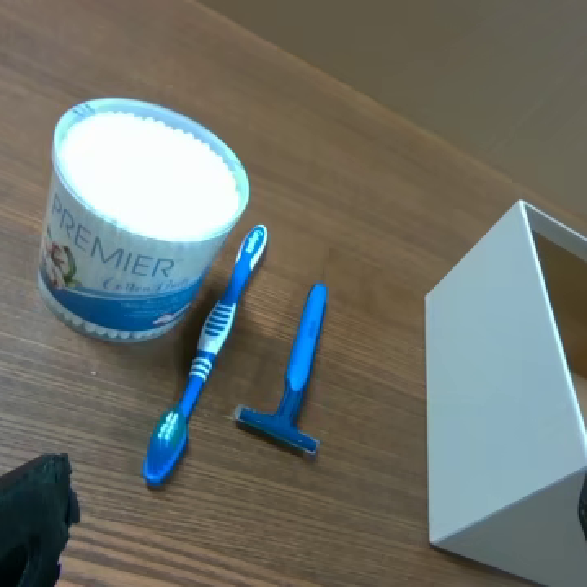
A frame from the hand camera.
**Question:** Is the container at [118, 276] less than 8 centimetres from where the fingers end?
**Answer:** No.

